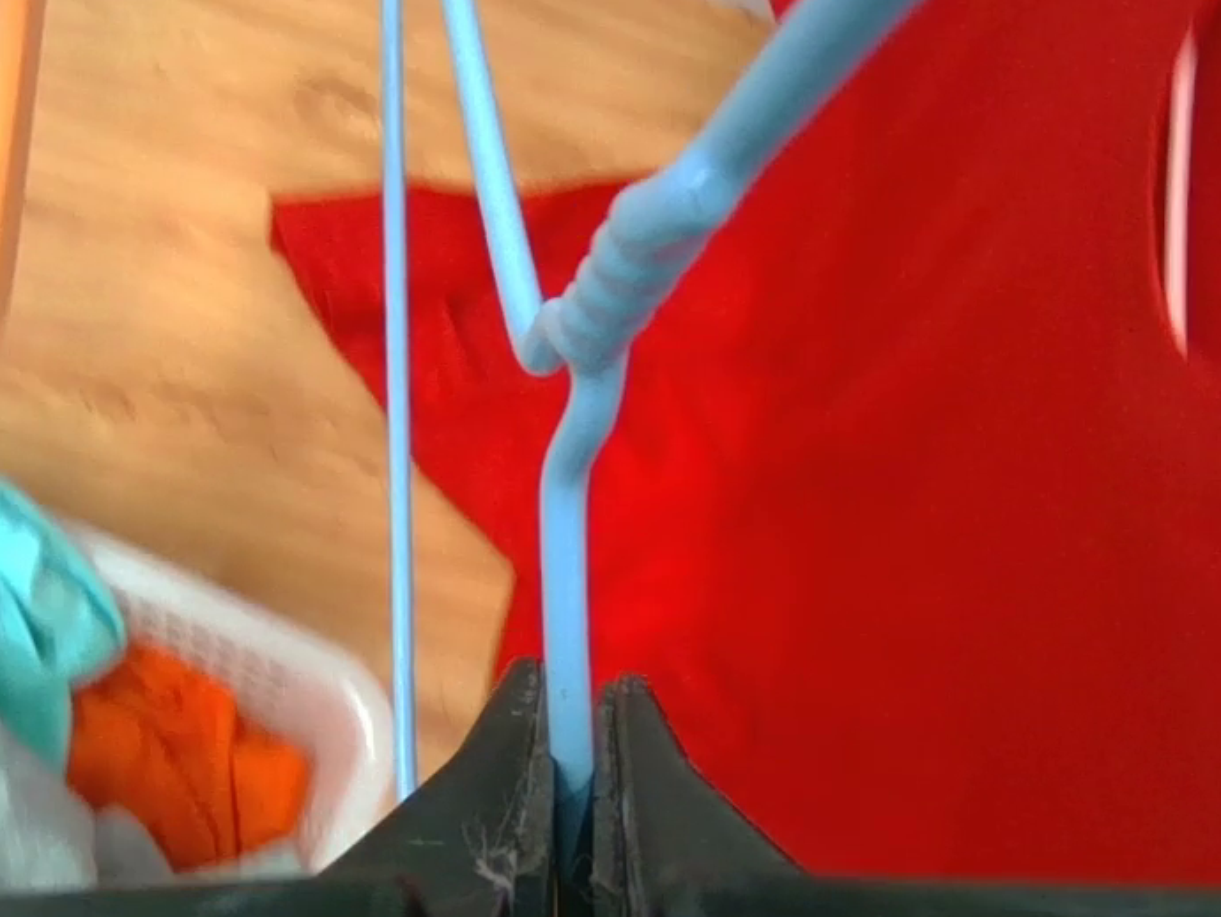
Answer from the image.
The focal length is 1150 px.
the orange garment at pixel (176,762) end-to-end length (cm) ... 9
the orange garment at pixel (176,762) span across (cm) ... 6
